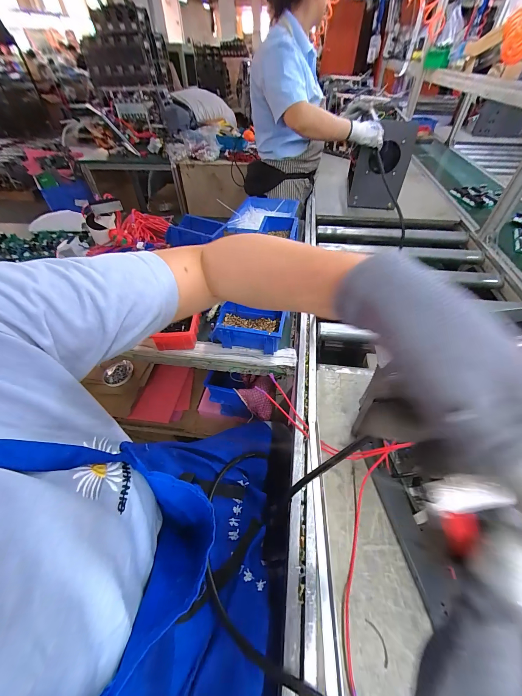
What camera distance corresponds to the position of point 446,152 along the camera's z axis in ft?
6.105

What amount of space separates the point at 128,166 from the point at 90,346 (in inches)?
86.70

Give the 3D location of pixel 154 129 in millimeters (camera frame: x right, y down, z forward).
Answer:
(-788, -1614, 2015)

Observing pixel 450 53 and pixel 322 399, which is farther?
pixel 450 53

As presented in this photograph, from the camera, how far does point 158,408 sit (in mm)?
1001

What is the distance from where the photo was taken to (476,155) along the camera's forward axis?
181.4cm

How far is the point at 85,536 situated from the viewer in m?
0.177

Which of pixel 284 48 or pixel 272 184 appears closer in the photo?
pixel 284 48

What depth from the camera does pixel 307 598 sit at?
36.2 centimetres

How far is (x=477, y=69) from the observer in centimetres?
118.0

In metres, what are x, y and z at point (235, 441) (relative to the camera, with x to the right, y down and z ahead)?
(-0.061, 0.220, 0.638)

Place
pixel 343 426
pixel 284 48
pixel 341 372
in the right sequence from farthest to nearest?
pixel 284 48, pixel 341 372, pixel 343 426

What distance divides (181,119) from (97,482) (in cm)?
282.1

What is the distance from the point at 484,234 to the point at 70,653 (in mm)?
1372

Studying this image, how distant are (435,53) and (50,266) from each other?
221.4cm

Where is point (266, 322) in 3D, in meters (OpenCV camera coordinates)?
(0.014, -0.059, 0.643)

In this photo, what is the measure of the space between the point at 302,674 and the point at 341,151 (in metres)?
2.213

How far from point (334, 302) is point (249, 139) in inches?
78.90

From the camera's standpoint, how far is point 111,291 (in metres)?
0.220

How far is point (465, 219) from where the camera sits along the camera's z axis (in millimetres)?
1112

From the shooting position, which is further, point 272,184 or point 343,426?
point 272,184

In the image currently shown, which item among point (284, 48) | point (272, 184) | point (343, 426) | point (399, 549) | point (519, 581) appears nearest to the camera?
point (519, 581)

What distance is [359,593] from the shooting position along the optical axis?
1.194ft
